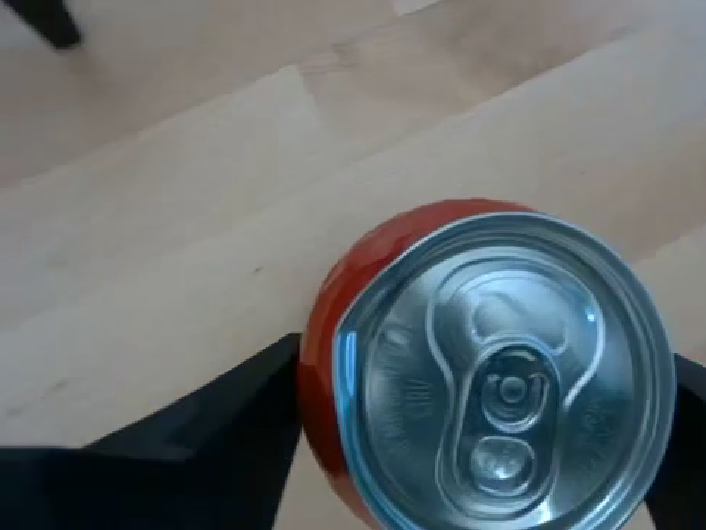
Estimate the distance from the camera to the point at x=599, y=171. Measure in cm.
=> Roughly 20.1 centimeters.
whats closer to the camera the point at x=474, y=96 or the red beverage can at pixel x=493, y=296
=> The red beverage can at pixel x=493, y=296.
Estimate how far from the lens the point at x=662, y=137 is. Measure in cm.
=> Roughly 20.4 centimeters.
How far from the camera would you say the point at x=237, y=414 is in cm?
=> Roughly 7.1 centimeters.
